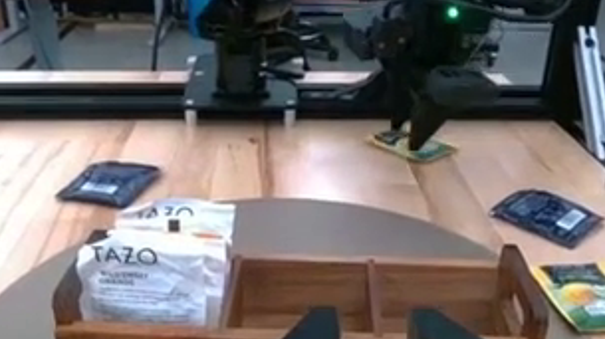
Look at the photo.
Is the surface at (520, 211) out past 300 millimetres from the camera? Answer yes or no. Yes.
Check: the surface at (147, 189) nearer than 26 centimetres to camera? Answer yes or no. No.
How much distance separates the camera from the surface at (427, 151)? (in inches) 25 inches.
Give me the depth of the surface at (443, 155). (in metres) 0.64 metres.
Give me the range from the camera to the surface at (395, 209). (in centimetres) 54 centimetres.
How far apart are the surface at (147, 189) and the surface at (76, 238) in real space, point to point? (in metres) 0.09 metres.
